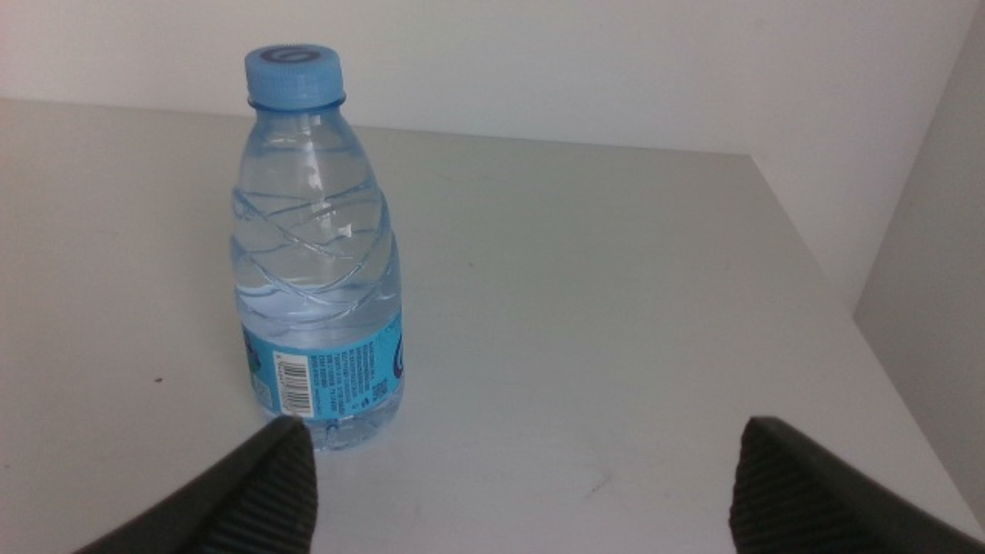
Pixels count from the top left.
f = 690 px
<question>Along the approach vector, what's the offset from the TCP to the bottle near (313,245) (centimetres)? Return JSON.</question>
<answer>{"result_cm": 13.7}</answer>
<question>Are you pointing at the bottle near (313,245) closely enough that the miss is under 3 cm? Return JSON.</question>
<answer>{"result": false}</answer>
